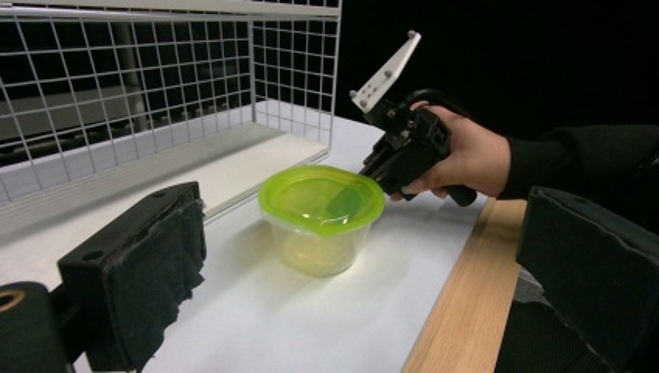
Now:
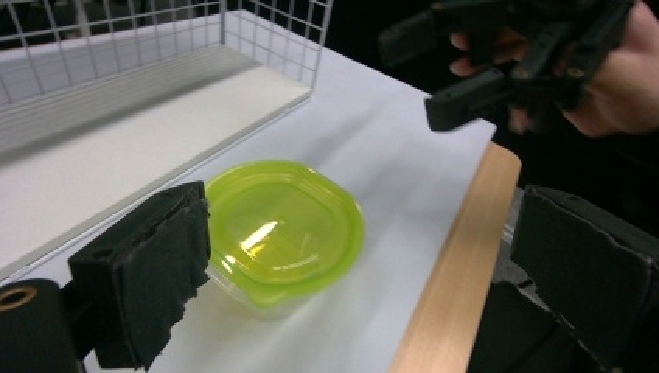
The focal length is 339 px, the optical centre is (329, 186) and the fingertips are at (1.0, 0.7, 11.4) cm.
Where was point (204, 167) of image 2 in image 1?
[238, 209]
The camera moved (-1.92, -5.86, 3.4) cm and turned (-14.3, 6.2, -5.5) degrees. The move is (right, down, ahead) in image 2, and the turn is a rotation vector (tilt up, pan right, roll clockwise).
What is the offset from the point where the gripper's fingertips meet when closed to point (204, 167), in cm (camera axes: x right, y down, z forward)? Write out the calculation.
Same point in image 1: (238, 209)
Lens distortion: small
Without the rotation = (238, 209) rotated by (14.3, -6.2, 5.5) degrees = (197, 112)
Shift in y = 112 − 167 = -55 px
Pixels from centre = 112 − 186 = -74 px
Depth = (focal length × move down − pixels from centre × move ahead) ÷ shift = (339 × (-5.86) − (-74) × 3.4) ÷ (-55) = (-1986.54 − (-251.6)) ÷ (-55) = -1734.94 ÷ (-55) = 31.5 cm
Right of the camera = (x − centre x) × depth ÷ focal length = (204 − 329) × 31.5 ÷ 339 = -11.6 cm
Down from the camera = (y − centre y) × depth ÷ focal length = (167 − 186) × 31.5 ÷ 339 = -1.8 cm
Offset = (right, down, depth) − fingertips = (-11.6, -1.8, 31.5) − (1.0, 0.7, 11.4) = (-12.6, -2.5, 20.1) cm
If I closed now, would that point be between the fingertips? no
